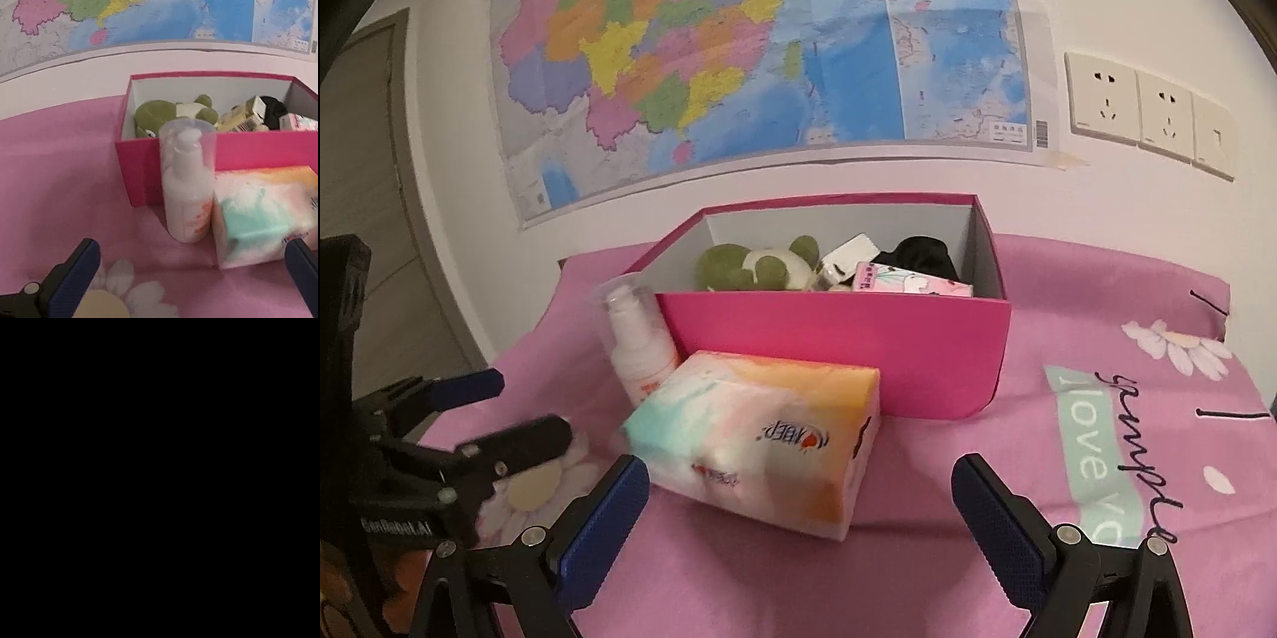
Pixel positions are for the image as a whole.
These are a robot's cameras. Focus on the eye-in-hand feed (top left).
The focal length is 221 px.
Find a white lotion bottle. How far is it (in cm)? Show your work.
Pixel: (188, 186)
Edge pixels: (161, 180), (215, 180)
Span in pixels = 215 - 161 = 54 px
Actual span ≈ 4.5 cm
Depth = focal length × actual span / span in pixels = 221 × 4.5 / 54 = 18.4 cm
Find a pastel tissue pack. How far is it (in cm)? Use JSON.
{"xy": [269, 211], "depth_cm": 17.2}
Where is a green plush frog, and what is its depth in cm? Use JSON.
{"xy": [161, 115], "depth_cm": 29.8}
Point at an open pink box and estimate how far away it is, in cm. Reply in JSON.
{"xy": [272, 154], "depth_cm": 21.9}
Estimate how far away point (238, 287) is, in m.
0.179
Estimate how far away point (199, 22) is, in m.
0.309
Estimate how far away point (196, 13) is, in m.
0.297
